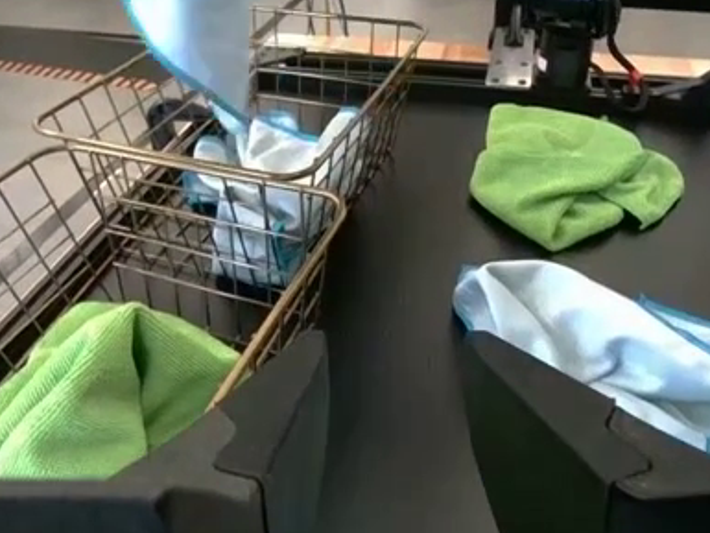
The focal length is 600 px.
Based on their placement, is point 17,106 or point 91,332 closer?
point 91,332

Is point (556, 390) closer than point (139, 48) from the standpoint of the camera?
Yes

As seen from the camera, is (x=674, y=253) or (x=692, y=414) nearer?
(x=692, y=414)

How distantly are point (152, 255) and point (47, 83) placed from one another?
283.6 centimetres

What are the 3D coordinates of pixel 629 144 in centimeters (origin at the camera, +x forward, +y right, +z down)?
(53.3, 24.4, -10.9)

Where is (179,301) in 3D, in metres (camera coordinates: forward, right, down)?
(0.446, -0.132, 0.026)

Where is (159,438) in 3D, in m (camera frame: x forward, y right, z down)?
(0.314, -0.103, 0.090)

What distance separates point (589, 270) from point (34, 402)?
38.1 cm

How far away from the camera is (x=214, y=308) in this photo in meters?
0.44

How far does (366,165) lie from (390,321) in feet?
0.50

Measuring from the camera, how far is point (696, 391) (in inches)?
12.95

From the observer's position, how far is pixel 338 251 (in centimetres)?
48.3

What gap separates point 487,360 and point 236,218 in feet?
1.10

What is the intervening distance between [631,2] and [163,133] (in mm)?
716

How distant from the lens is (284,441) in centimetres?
6.7

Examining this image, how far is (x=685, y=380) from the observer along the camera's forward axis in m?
0.33

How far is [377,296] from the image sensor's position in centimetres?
44.4

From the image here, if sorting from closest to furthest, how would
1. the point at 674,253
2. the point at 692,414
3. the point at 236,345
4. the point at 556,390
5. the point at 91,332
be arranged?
the point at 556,390
the point at 91,332
the point at 692,414
the point at 236,345
the point at 674,253

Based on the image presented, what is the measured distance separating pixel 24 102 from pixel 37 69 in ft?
1.23

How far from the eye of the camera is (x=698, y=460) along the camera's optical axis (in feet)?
0.21

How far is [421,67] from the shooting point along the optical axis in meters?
0.72

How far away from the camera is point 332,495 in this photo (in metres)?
0.33

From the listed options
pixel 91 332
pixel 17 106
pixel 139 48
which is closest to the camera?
pixel 91 332
